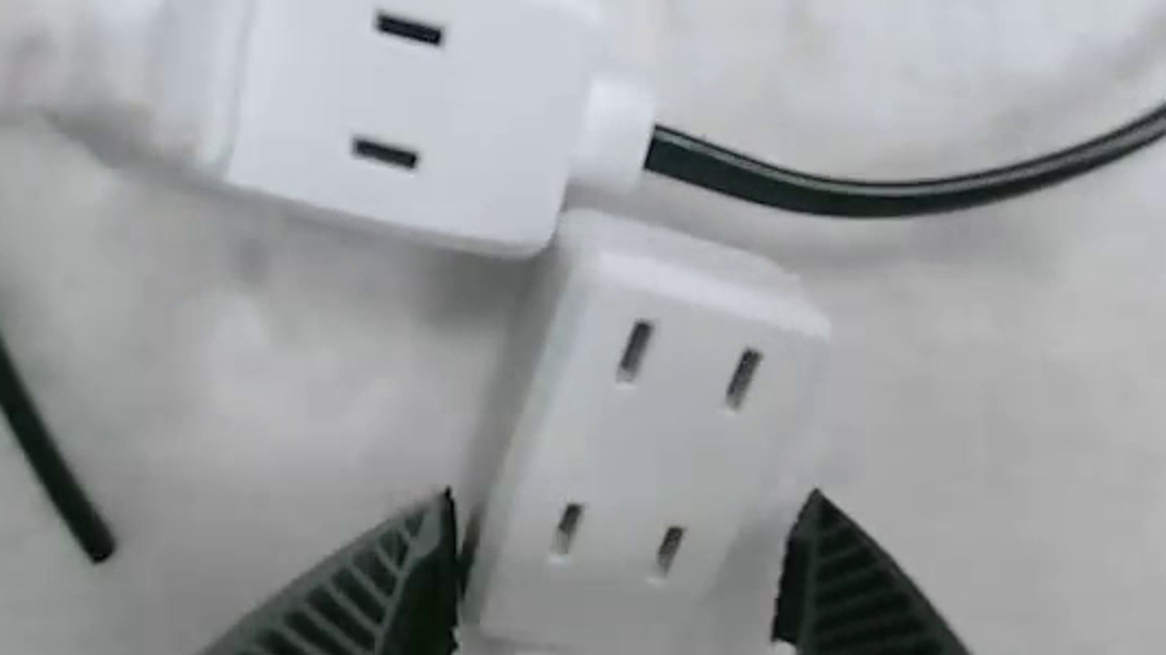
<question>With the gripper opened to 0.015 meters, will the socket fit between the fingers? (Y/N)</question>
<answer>N</answer>
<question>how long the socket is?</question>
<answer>0.045 meters</answer>
